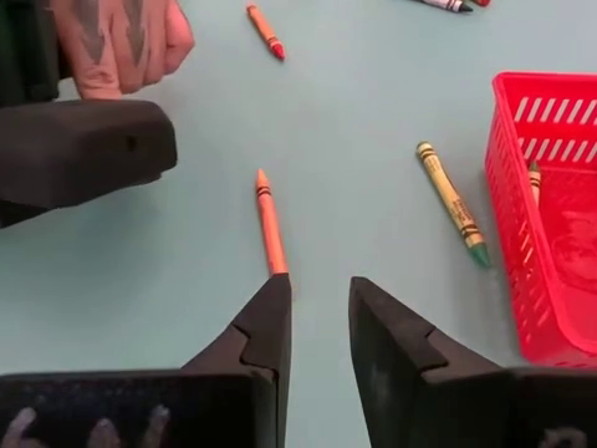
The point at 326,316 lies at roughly 20.1 cm from the camera.
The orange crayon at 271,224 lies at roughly 22.6 cm from the camera.
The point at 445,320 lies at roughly 19.9 cm from the camera.
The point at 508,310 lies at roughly 20.1 cm from the camera.
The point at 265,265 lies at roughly 21.8 cm from the camera.
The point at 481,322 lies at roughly 19.7 cm from the camera.
